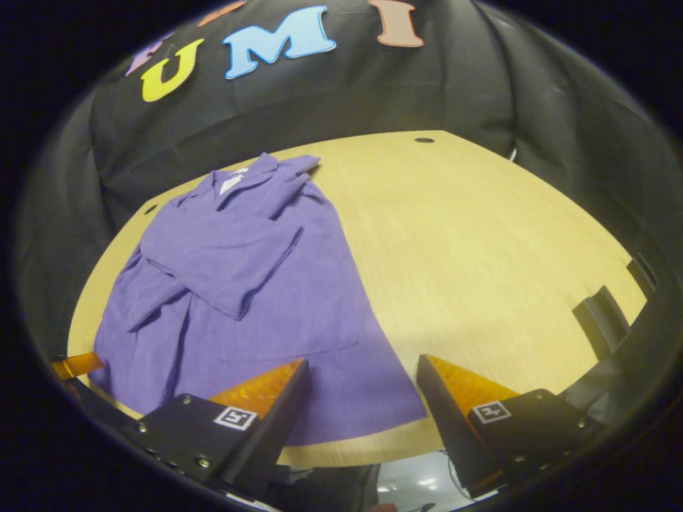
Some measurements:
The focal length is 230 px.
Query: What is the Euclidean distance between the spot at (546, 345) and the spot at (422, 215)? (in cm) Answer in a sentence.
Result: Taking depth into account, the spot at (546, 345) and the spot at (422, 215) are 21.1cm apart.
Query: Could you figure out which of the spot at (546, 345) and the spot at (477, 207) is farther away? Answer in a sentence.
Result: In terms of distance to the camera, between the spot at (546, 345) and the spot at (477, 207) the larger belongs to the spot at (477, 207).
Query: What depth does the camera see the spot at (435, 283) at? (in cm) Answer in a sentence.
Result: The camera is separated from the spot at (435, 283) by 18.6cm.
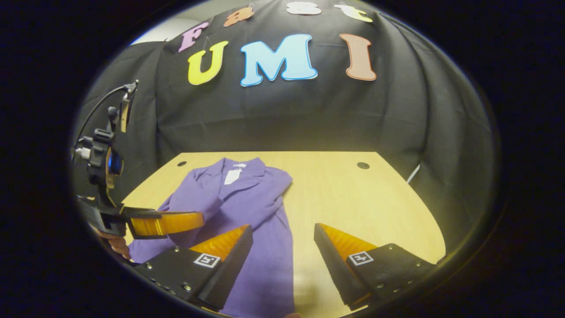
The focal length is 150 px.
Query: What is the Euclidean distance between the spot at (337, 120) and the spot at (225, 88)? (in cm) Answer in a sentence.
Result: Taking depth into account, the spot at (337, 120) and the spot at (225, 88) are 56.0cm apart.
Query: Could you figure out which of the spot at (173, 199) and the spot at (283, 127) is farther away? Answer in a sentence.
Result: In terms of distance to the camera, between the spot at (173, 199) and the spot at (283, 127) the larger belongs to the spot at (283, 127).
Query: What depth does the camera see the spot at (359, 140) at? (in cm) Answer in a sentence.
Result: The camera is separated from the spot at (359, 140) by 58.3cm.
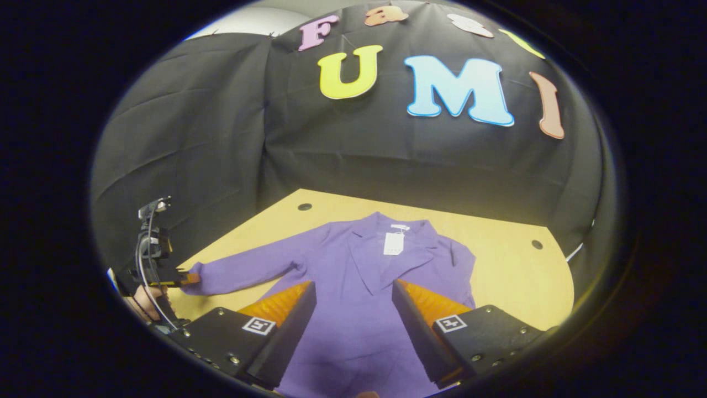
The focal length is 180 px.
Query: What is the Euclidean distance between the spot at (318, 96) and the spot at (316, 204)? (in cm) Answer in a sentence.
Result: Taking depth into account, the spot at (318, 96) and the spot at (316, 204) are 52.7cm apart.
Query: Could you figure out which of the spot at (251, 152) and the spot at (316, 204) is farther away? Answer in a sentence.
Result: In terms of distance to the camera, between the spot at (251, 152) and the spot at (316, 204) the larger belongs to the spot at (251, 152).
Query: What depth does the camera see the spot at (410, 177) at? (in cm) Answer in a sentence.
Result: The camera is separated from the spot at (410, 177) by 58.5cm.
